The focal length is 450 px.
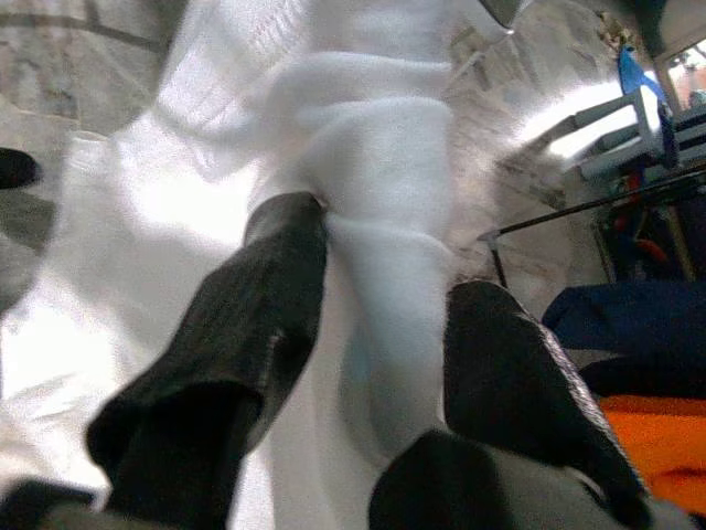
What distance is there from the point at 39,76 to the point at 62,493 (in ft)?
3.047

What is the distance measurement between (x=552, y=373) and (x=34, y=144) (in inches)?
35.44

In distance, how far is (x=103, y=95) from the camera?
0.810 metres

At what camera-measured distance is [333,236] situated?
2.96 inches

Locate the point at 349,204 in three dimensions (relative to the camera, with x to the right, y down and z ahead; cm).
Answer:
(-0.1, -0.9, 7.8)

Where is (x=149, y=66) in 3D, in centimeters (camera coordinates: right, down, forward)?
(-39.6, -37.5, 86.6)

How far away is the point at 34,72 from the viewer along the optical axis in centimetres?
76.2

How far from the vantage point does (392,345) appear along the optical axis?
2.82 inches

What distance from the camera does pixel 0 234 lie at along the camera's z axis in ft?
2.284

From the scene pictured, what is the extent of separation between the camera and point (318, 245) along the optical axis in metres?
0.067

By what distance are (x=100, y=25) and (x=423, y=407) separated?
1016 mm

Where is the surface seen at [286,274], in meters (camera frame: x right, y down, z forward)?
(-0.009, 0.002, 0.063)

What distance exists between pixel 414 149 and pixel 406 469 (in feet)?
0.174

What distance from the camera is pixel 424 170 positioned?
0.080m

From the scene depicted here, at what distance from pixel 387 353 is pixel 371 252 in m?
0.017

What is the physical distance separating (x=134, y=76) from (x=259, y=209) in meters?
0.933

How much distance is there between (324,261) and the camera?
0.067 m

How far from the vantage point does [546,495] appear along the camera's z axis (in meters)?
0.060
